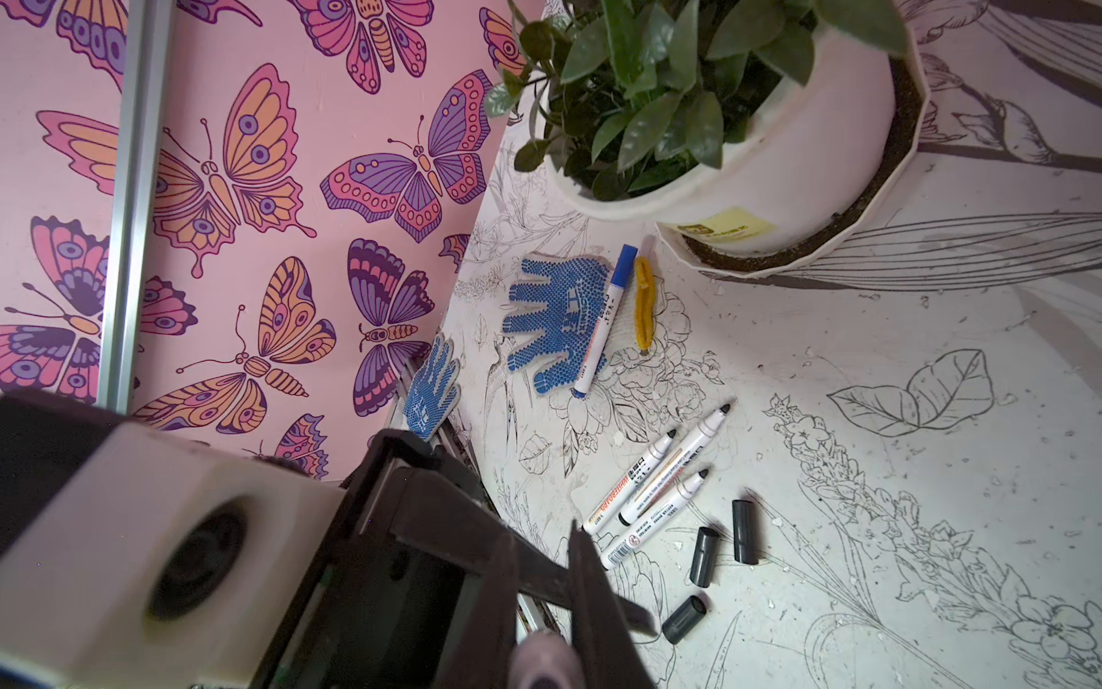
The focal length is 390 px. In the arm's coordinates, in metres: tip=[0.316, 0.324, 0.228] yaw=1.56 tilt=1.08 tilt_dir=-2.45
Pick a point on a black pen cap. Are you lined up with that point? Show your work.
Black pen cap: pixel (686, 615)
Where the gripper would land if lowered straight down: (818, 494)
Gap right in the image ≈ -0.088 m
Gap up in the image ≈ -0.079 m
Image right, in the arm's axes = (cos(yaw), sin(yaw)) = (cos(1.56), sin(1.56)) = (0.011, 1.000)
Image up, in the arm's axes = (-sin(yaw), cos(yaw)) = (-1.000, 0.011)
Move = gap right * image right + gap up * image up = -0.088 * (0.011, 1.000) + (-0.079) * (-1.000, 0.011) = (0.078, -0.089) m
Target = tip + move = (0.316, 0.324) + (0.078, -0.089) = (0.394, 0.235) m
Length of the move = sqrt(0.078^2 + (-0.089)^2) = 0.118 m
Lined up (within 0.02 m)? 0.118 >= 0.02, so no
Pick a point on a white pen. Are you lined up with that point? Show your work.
White pen: pixel (640, 469)
Where the gripper would land if lowered straight down: (818, 494)
Gap right in the image ≈ -0.116 m
Gap up in the image ≈ 0.010 m
Image right, in the arm's axes = (cos(yaw), sin(yaw)) = (cos(1.56), sin(1.56)) = (0.011, 1.000)
Image up, in the arm's axes = (-sin(yaw), cos(yaw)) = (-1.000, 0.011)
Move = gap right * image right + gap up * image up = -0.116 * (0.011, 1.000) + 0.010 * (-1.000, 0.011) = (-0.011, -0.116) m
Target = tip + move = (0.316, 0.324) + (-0.011, -0.116) = (0.305, 0.208) m
Length of the move = sqrt((-0.011)^2 + (-0.116)^2) = 0.117 m
Lined up (within 0.02 m)? 0.117 >= 0.02, so no
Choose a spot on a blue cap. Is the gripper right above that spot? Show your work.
Blue cap: pixel (625, 264)
Where the gripper would land if lowered straight down: (818, 494)
Gap right in the image ≈ -0.109 m
Gap up in the image ≈ 0.170 m
Image right, in the arm's axes = (cos(yaw), sin(yaw)) = (cos(1.56), sin(1.56)) = (0.011, 1.000)
Image up, in the arm's axes = (-sin(yaw), cos(yaw)) = (-1.000, 0.011)
Move = gap right * image right + gap up * image up = -0.109 * (0.011, 1.000) + 0.170 * (-1.000, 0.011) = (-0.171, -0.107) m
Target = tip + move = (0.316, 0.324) + (-0.171, -0.107) = (0.145, 0.217) m
Length of the move = sqrt((-0.171)^2 + (-0.107)^2) = 0.202 m
Lined up (within 0.02 m)? 0.202 >= 0.02, so no
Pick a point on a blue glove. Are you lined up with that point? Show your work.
Blue glove: pixel (564, 283)
Where the gripper would land if lowered straight down: (818, 494)
Gap right in the image ≈ -0.195 m
Gap up in the image ≈ 0.183 m
Image right, in the arm's axes = (cos(yaw), sin(yaw)) = (cos(1.56), sin(1.56)) = (0.011, 1.000)
Image up, in the arm's axes = (-sin(yaw), cos(yaw)) = (-1.000, 0.011)
Move = gap right * image right + gap up * image up = -0.195 * (0.011, 1.000) + 0.183 * (-1.000, 0.011) = (-0.185, -0.193) m
Target = tip + move = (0.316, 0.324) + (-0.185, -0.193) = (0.131, 0.131) m
Length of the move = sqrt((-0.185)^2 + (-0.193)^2) = 0.267 m
Lined up (within 0.02 m)? 0.267 >= 0.02, so no
